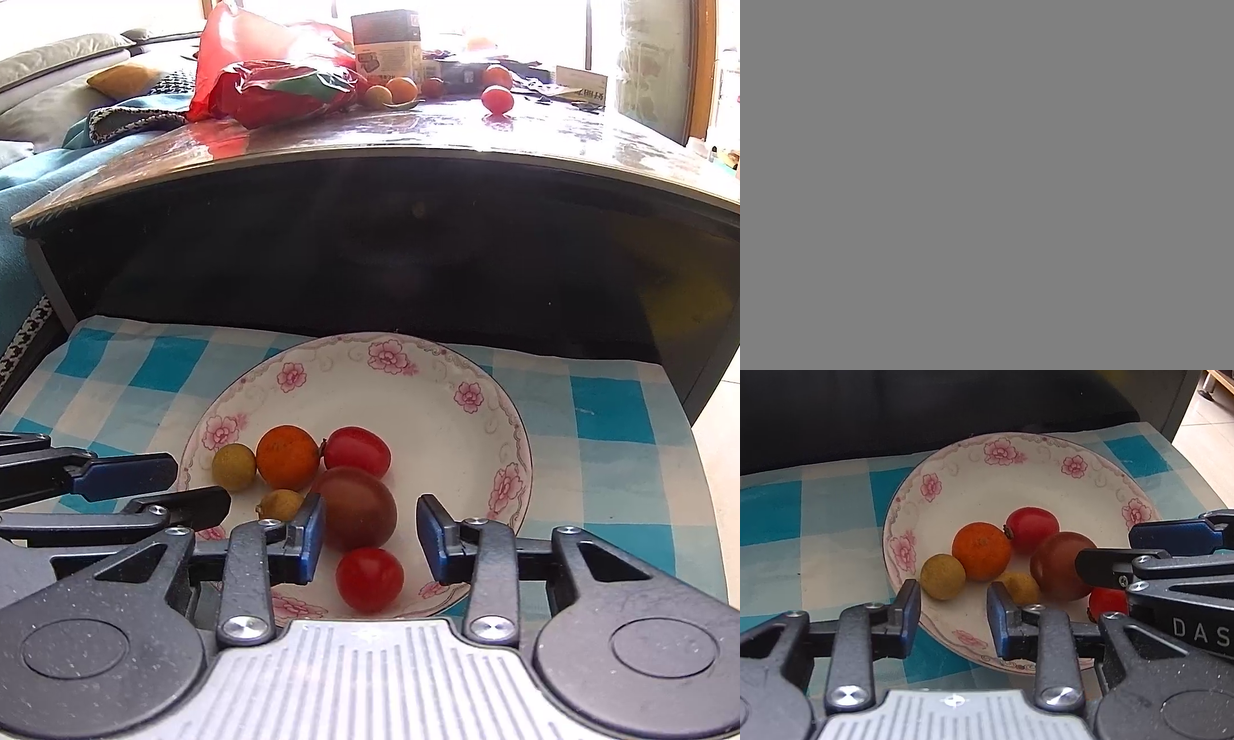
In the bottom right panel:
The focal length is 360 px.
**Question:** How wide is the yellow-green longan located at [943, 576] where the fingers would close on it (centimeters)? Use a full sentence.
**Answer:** A grasp on the yellow-green longan located at [943, 576] requires a jaw opening of about 2.6 cm.

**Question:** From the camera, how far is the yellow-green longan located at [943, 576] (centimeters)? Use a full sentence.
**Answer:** The yellow-green longan located at [943, 576] appears at a camera distance of 19.3 cm.

